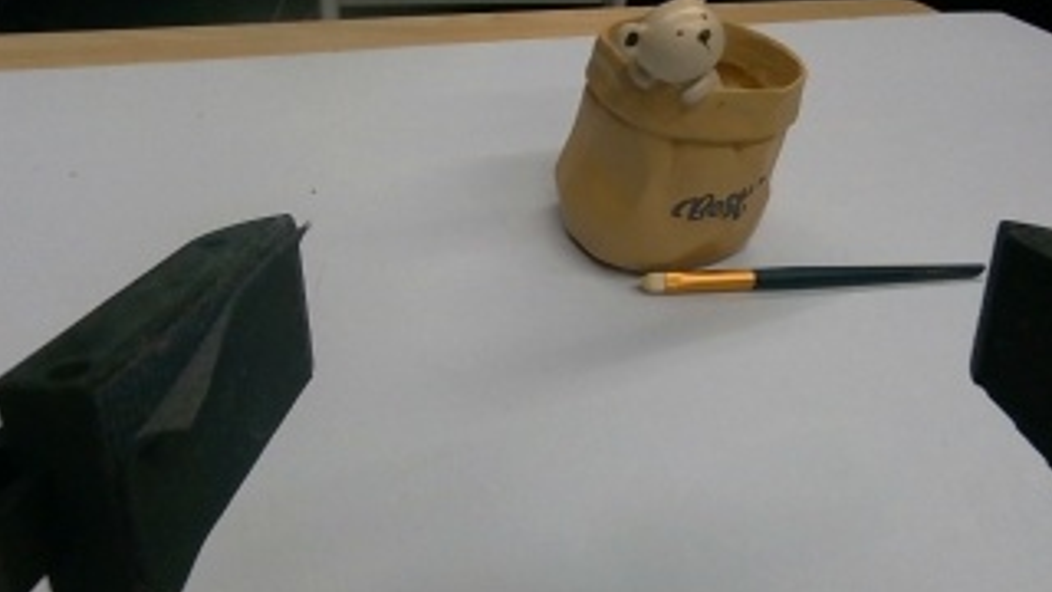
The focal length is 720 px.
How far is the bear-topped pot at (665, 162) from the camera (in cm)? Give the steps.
Real size ≈ 7.4 cm
Edge pixels: (579, 114), (770, 176)
Size in pixels = √((770 − 579)² + (176 − 114)²) = 201 px
Depth = focal length × real size / size in pixels = 720 × 7.4 / 201 = 26.5 cm
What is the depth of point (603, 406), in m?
0.215
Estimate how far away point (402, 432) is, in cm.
19.8
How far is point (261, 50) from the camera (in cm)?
41.4
